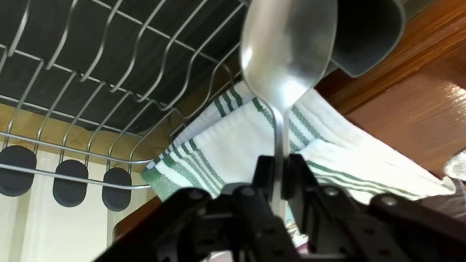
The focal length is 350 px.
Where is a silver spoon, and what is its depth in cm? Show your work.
Position in the image: (290, 28)
Endpoints: (240, 62), (317, 82)
Apparent span = sqrt((317 - 240)**2 + (82 - 62)**2) = 80 px
Actual span ~ 3.8 cm
Distance from the camera = focal length * actual span / apparent span = 350 * 3.8 / 80 = 16.6 cm
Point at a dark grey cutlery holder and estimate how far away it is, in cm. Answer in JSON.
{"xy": [369, 28], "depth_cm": 23.1}
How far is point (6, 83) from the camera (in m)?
0.365
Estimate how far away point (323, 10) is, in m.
0.157
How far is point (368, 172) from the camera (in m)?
0.379
